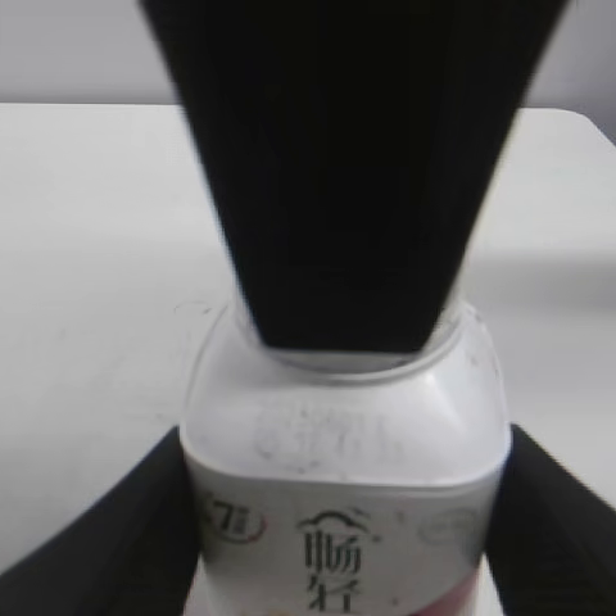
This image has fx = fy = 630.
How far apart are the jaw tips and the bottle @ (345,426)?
Roughly 0.03 m.
